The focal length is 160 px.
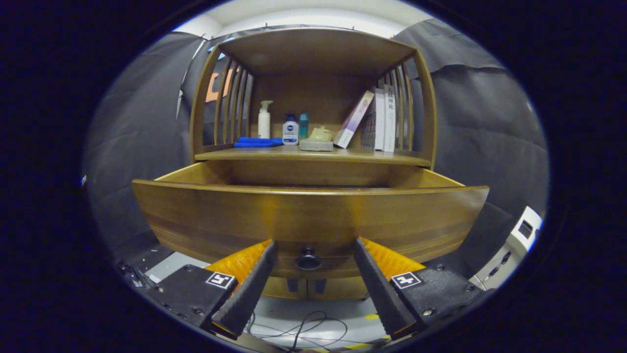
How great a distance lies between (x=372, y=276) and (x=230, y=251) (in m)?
0.16

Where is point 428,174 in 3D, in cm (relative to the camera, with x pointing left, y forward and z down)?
(-22.8, 26.5, -0.9)

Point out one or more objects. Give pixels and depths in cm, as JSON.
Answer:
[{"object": "wooden drawer", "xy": [308, 215], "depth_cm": 13.3}, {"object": "white pump bottle", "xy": [264, 120], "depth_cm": 51.5}, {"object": "folded blue cloth", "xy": [258, 142], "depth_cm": 47.4}, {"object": "teal bottle", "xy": [303, 125], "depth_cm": 57.1}]

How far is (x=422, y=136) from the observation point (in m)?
0.81

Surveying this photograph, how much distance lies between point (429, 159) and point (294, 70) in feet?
2.00

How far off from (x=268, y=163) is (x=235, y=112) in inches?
10.06

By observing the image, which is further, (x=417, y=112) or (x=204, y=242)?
(x=417, y=112)

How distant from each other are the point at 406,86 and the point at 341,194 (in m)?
0.45

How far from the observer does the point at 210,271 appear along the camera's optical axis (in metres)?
0.06

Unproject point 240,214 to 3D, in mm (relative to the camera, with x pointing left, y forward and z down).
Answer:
(72, 131, 38)

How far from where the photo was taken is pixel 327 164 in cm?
42.2

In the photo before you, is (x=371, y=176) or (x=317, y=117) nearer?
(x=371, y=176)

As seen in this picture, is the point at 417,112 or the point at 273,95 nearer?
the point at 273,95

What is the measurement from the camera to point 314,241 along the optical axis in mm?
142

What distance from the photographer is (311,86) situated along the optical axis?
54.4 centimetres

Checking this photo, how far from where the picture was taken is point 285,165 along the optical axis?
41.8 centimetres

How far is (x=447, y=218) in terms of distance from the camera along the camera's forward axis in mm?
146

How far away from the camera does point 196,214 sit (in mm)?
131
